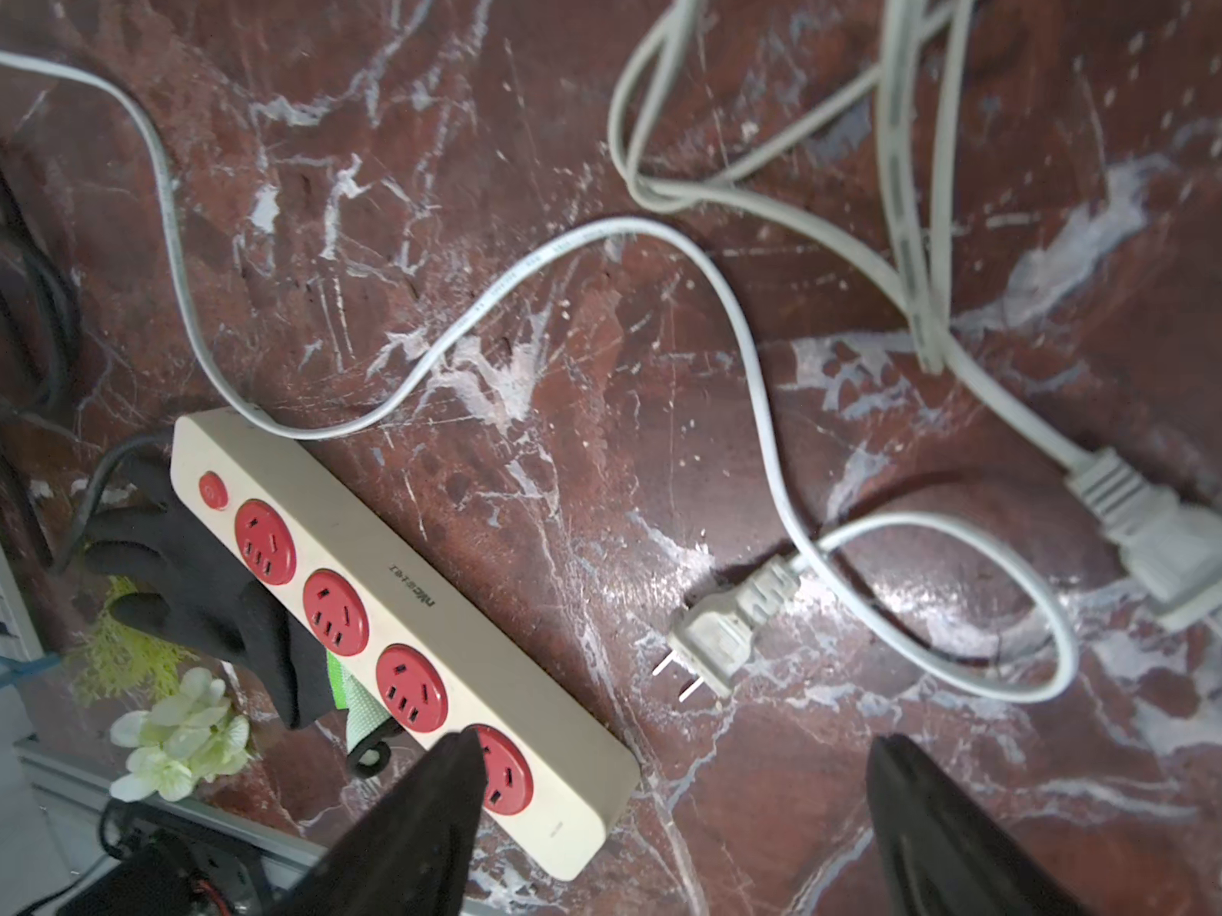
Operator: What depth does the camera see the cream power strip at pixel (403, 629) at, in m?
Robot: Depth: 0.203 meters.
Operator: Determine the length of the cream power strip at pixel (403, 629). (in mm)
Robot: Approximately 244 millimeters.
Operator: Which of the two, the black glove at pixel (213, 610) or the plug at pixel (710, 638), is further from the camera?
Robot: the black glove
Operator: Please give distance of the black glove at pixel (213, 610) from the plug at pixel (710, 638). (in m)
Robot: Just about 0.296 meters.
